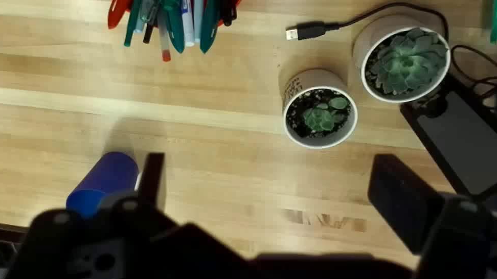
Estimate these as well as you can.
Could the gripper sweep through the whole right half of the photo and hit the blue cup?
No
Counting pixel columns from the left edge, does the blue cup come before the middle column?
Yes
